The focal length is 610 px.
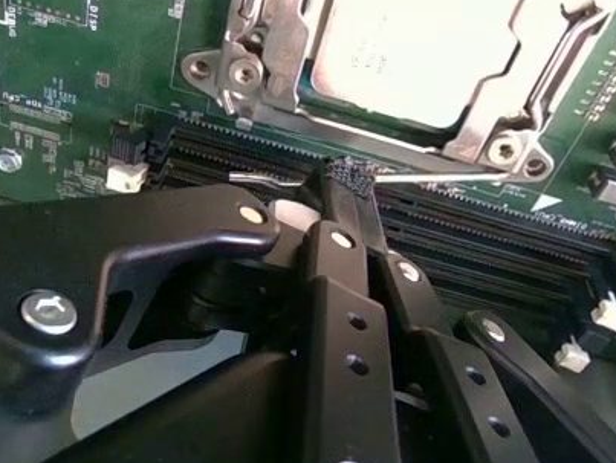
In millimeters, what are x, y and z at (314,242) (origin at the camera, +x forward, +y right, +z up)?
(114, 1, -2)

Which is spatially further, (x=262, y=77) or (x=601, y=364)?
(x=601, y=364)

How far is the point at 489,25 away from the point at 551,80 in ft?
0.069

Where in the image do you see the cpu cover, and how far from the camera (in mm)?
(294, 9), 139 mm

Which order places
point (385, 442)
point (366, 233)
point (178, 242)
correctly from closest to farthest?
point (385, 442)
point (178, 242)
point (366, 233)

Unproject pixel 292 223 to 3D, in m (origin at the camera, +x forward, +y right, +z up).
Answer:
(0.125, -0.003, 0.002)

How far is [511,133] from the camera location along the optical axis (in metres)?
0.155

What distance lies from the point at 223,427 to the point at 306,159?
10.6 centimetres

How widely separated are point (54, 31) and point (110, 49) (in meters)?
0.015

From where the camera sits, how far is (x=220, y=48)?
0.153 meters

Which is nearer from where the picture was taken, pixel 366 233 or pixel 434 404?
pixel 434 404

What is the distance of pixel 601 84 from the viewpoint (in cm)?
15.1

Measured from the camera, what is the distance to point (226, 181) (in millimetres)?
174

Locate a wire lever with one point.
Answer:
[564,43]

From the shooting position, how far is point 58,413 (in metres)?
0.071

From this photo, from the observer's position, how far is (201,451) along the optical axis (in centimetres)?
6.8

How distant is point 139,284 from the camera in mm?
93

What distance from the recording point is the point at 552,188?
171mm

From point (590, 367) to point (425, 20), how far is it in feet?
0.452
